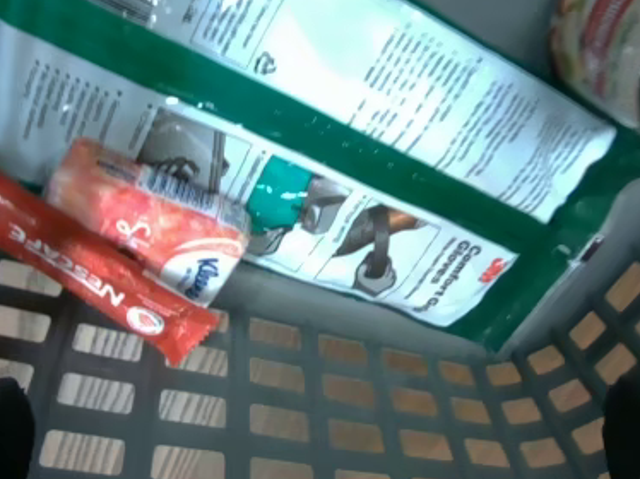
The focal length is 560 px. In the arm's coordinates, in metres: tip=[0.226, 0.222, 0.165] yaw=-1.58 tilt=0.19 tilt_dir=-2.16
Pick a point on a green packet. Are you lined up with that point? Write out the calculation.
Green packet: pixel (156, 28)
Spot straight below the gripper: (259, 104)
Offset right in the image: about -0.034 m
Offset up in the image: about 0.030 m
Image right, in the arm's axes = (cos(yaw), sin(yaw)) = (cos(-1.58), sin(-1.58)) = (-0.009, -1.000)
Image up, in the arm's axes = (-sin(yaw), cos(yaw)) = (1.000, -0.009)
Move = offset right * image right + offset up * image up = -0.034 * (-0.009, -1.000) + 0.030 * (1.000, -0.009) = (0.030, 0.034) m
Goal = tip + move = (0.226, 0.222) + (0.030, 0.034) = (0.256, 0.256) m
Distance to move = sqrt(0.030^2 + 0.034^2) = 0.045 m
Lined up (within 0.02 m)? 0.045 >= 0.02, so no
